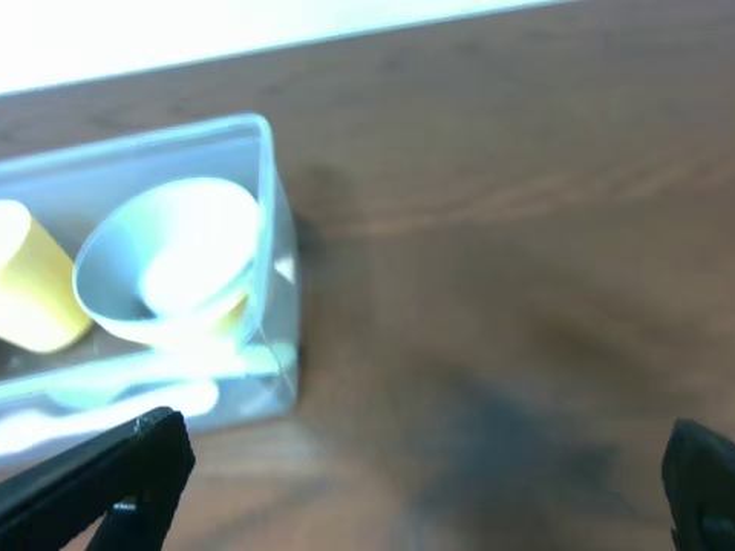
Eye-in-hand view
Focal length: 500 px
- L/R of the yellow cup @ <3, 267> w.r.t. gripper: left
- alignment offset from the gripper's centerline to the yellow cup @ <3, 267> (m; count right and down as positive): (-0.239, 0.042)
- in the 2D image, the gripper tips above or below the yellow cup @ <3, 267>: below
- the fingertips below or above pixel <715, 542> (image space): above
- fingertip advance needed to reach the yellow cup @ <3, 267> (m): 0.184
